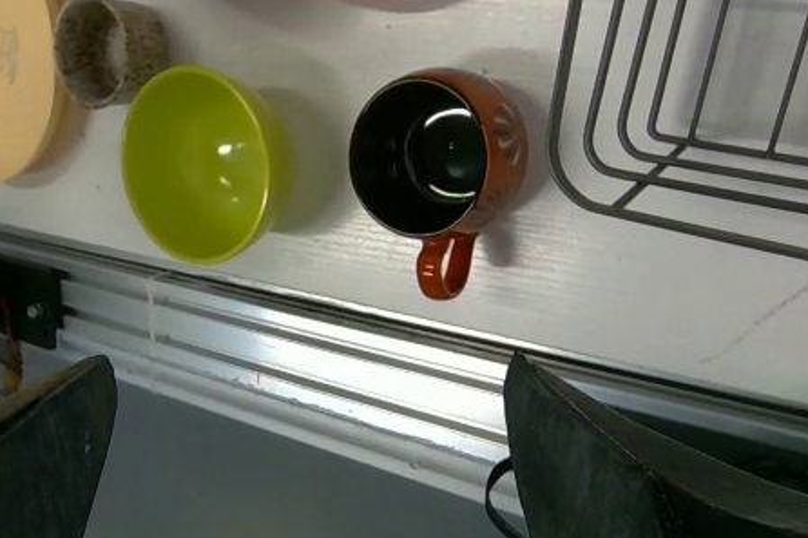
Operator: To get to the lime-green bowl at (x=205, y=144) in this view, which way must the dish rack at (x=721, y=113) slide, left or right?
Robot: left
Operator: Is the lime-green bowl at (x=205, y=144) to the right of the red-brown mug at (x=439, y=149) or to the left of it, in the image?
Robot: left
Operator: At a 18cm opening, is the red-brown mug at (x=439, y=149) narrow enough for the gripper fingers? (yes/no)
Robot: yes
